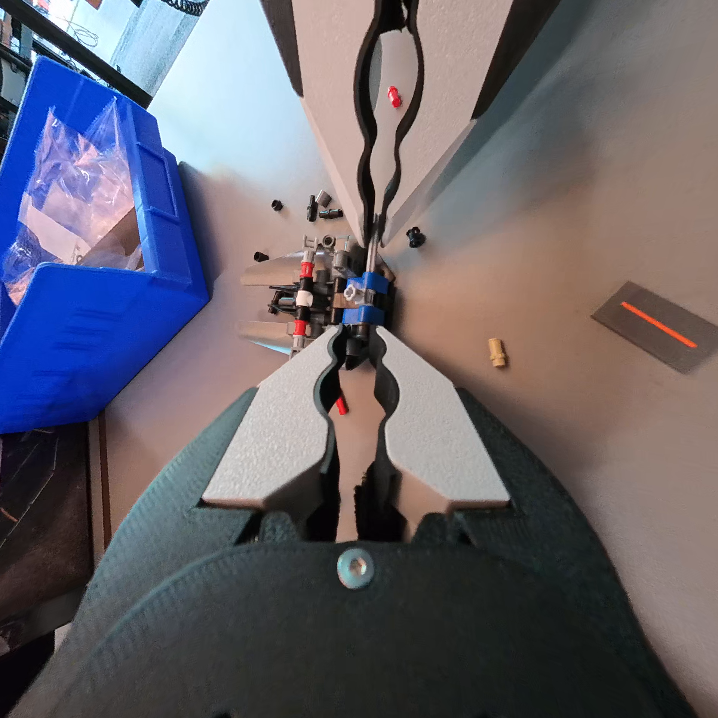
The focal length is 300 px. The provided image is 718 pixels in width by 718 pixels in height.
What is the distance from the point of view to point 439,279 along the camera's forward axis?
0.15 metres

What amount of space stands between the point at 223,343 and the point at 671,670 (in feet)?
0.90

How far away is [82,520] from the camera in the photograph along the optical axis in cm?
33.3

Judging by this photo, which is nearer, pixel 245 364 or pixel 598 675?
pixel 598 675

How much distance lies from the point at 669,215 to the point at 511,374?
7.5cm

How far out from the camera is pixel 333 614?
44 mm

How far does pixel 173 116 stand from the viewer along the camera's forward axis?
13.02 inches

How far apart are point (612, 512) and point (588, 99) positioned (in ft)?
0.53

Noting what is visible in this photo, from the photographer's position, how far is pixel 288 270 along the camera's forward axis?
0.604 feet

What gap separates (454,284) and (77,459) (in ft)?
1.49

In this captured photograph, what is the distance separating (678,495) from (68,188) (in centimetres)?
46.9

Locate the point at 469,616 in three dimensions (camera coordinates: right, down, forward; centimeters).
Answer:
(1.6, 3.8, 4.4)

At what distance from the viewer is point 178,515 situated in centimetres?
6.0

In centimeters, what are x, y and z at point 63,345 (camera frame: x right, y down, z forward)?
(-22.3, -1.0, 22.7)

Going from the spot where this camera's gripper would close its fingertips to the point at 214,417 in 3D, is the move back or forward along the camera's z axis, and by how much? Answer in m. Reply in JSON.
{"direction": "forward", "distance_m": 0.085}

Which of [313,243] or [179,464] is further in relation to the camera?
[313,243]

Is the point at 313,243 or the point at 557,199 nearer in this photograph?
the point at 557,199

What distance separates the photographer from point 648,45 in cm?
11.3

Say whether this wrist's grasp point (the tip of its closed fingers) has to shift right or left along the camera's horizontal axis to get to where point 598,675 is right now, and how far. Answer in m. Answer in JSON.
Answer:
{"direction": "right", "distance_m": 0.031}

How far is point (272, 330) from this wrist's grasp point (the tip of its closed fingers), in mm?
59

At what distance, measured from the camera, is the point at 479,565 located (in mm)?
49

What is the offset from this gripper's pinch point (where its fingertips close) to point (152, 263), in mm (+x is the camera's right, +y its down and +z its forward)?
(-141, -49, 53)

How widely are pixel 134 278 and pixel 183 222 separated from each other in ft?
0.31

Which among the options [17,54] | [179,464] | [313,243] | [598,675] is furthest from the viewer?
[17,54]

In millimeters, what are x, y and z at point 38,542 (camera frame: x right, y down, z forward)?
(-321, 184, 302)

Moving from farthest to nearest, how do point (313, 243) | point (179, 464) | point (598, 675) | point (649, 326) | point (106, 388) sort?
point (106, 388) → point (313, 243) → point (649, 326) → point (179, 464) → point (598, 675)

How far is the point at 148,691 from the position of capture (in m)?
0.04
